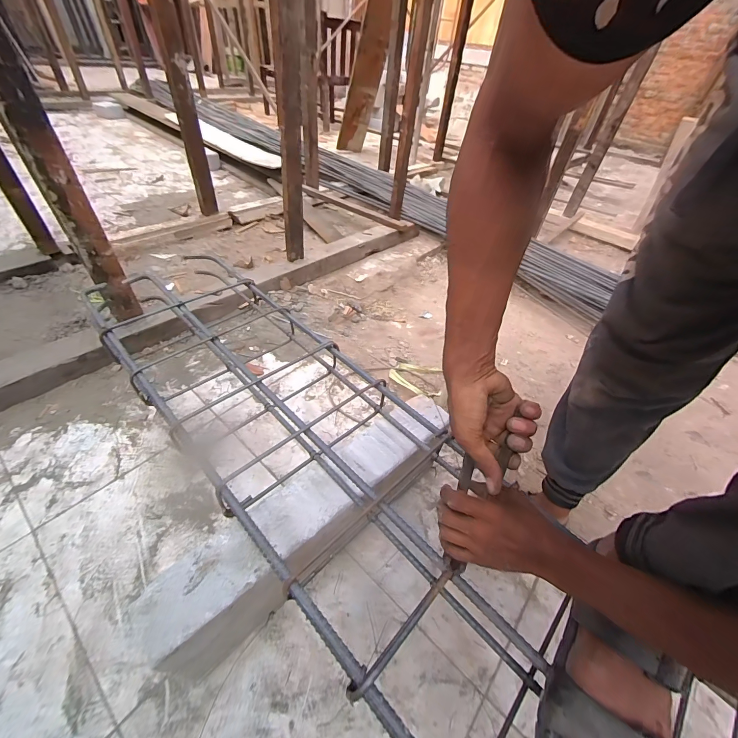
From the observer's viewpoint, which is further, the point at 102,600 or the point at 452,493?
the point at 102,600

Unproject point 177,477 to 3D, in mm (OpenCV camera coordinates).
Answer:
(-437, 247, 757)

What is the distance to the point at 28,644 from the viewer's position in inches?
21.20

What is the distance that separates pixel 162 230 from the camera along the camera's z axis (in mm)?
1465

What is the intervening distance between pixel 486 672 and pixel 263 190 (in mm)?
2304

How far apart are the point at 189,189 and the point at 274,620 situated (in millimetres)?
2183

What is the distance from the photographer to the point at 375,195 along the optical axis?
2010 millimetres

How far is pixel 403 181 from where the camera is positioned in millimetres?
1599

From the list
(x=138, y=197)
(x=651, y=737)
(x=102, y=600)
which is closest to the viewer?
(x=651, y=737)

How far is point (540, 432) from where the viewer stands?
0.998 metres

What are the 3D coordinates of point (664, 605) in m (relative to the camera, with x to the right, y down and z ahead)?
(0.248, 0.198, 0.279)

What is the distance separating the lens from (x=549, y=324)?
1402mm

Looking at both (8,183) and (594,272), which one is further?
(594,272)

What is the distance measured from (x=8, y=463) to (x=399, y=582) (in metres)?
0.887

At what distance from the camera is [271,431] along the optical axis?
860 millimetres

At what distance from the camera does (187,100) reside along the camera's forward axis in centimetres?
133.0

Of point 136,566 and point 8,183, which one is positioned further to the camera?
point 8,183

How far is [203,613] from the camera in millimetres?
427

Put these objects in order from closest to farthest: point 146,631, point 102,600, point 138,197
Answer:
1. point 146,631
2. point 102,600
3. point 138,197

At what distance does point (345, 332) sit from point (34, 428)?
90.6cm

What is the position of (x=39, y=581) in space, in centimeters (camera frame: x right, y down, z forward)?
(-59.5, 38.4, 60.0)

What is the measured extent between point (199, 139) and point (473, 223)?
64.86 inches

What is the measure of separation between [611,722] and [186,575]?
0.502m
